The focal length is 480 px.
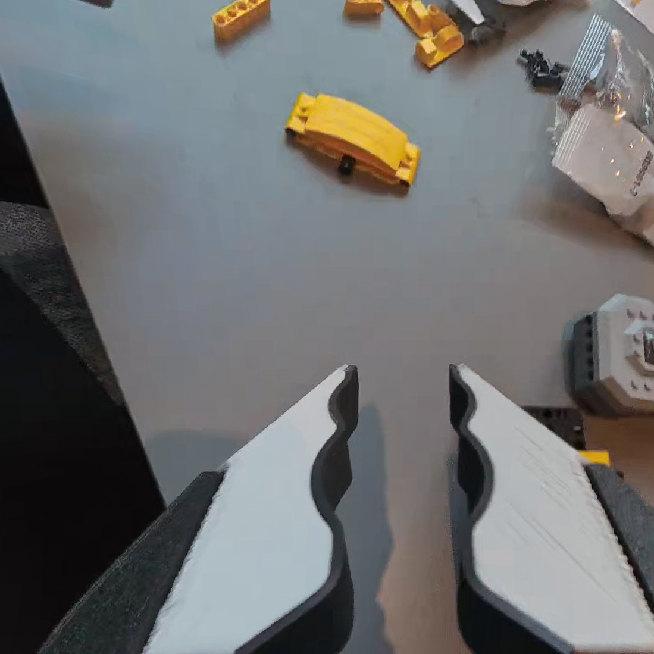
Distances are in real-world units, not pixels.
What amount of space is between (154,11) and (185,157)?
0.084m

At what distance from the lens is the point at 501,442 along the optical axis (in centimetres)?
9.5

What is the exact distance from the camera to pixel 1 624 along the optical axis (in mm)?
292

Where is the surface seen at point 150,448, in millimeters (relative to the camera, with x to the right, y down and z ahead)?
(-74, 54, 216)

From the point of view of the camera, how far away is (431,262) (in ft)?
0.889

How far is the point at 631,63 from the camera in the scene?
1.027ft

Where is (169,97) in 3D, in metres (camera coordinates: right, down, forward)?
(-0.074, -0.109, 0.284)

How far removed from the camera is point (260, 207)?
26.9cm

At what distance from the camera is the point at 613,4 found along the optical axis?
0.375 meters

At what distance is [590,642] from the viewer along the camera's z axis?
0.052m

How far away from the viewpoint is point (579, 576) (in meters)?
0.062

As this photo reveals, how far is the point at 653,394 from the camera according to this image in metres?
0.220

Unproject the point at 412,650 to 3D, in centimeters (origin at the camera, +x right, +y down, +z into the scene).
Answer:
(3.8, 14.7, 19.1)
